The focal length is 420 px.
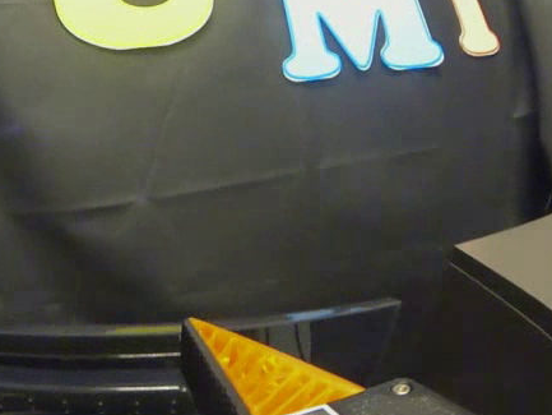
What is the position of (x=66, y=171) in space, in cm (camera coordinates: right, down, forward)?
(-31.4, -6.0, 57.3)

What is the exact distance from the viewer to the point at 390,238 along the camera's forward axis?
84.4cm

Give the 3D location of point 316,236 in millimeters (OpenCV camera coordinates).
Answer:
(79, 62, 783)

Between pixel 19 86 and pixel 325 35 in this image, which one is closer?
pixel 19 86

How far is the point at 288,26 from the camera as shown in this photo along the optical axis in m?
0.70

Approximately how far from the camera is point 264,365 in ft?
0.41

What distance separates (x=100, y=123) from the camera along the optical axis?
0.59 metres

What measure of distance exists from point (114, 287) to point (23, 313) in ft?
0.54

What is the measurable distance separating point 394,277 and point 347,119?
386 millimetres

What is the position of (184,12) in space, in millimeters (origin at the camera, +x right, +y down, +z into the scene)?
(-131, -375, 625)

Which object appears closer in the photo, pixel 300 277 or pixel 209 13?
pixel 209 13

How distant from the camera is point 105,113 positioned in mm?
593

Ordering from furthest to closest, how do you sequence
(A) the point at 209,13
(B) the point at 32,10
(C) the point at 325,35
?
(C) the point at 325,35 > (A) the point at 209,13 > (B) the point at 32,10

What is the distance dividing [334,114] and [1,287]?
0.67 metres

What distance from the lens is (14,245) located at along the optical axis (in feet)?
1.84

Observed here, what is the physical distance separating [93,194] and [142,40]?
0.30 m

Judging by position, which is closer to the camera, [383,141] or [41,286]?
[41,286]

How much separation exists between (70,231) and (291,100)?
454 mm

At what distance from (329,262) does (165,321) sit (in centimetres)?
32.7

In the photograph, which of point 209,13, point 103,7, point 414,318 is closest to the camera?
point 103,7

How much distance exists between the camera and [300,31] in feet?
2.33

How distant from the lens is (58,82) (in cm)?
55.0

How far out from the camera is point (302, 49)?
2.347 ft
